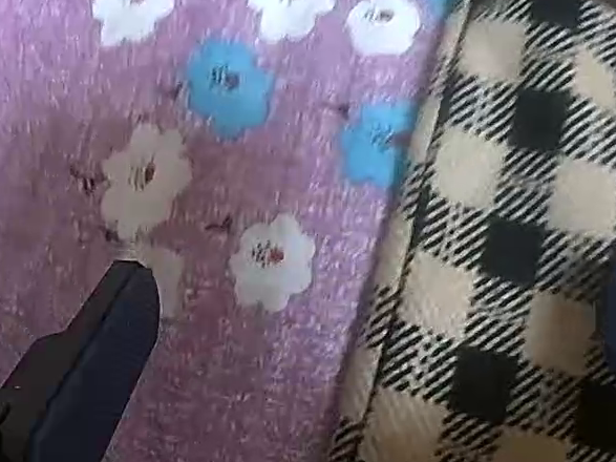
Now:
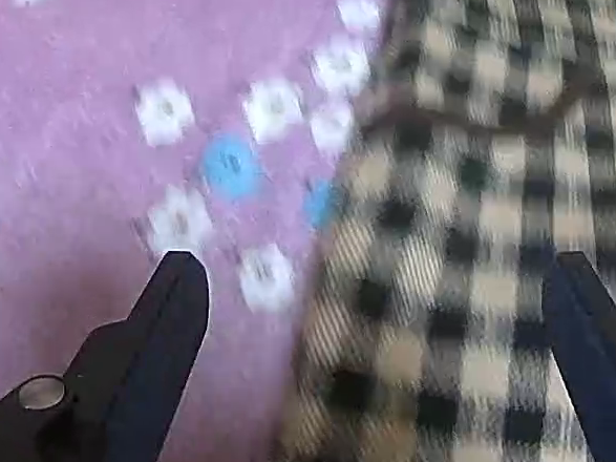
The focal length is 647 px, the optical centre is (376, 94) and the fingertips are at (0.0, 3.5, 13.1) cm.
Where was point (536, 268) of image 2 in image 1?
out of view
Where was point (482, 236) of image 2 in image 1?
out of view
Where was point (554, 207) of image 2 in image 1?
out of view
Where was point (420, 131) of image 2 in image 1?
[562, 2]
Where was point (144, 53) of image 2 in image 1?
out of view
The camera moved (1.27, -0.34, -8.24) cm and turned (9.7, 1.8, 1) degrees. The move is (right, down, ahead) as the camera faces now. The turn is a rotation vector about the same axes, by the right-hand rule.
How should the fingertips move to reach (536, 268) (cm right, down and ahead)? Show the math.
Match in image 1: out of view, so can't triangulate
Depth ≈ 20.3 cm
Right of the camera ≈ 5.3 cm
Down from the camera ≈ 5.7 cm
From the fingertips = (right, down, depth) − fingertips = (5.3, 5.7, 20.3) − (0.0, 3.5, 13.1) = (5.3, 2.2, 7.2) cm
Between the fingers? no
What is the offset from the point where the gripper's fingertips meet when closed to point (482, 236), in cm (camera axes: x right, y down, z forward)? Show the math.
Match in image 1: out of view, so can't triangulate
Depth ≈ 21.0 cm
Right of the camera = (x − centre x) × depth / focal length = (482 − 376) × 21.0 / 647 = 3.4 cm
Down from the camera = (y − centre y) × depth / focal length = (236 − 94) × 21.0 / 647 = 4.6 cm
From the fingertips = (right, down, depth) − fingertips = (3.4, 4.6, 21.0) − (0.0, 3.5, 13.1) = (3.4, 1.1, 7.9) cm
Between the fingers? no
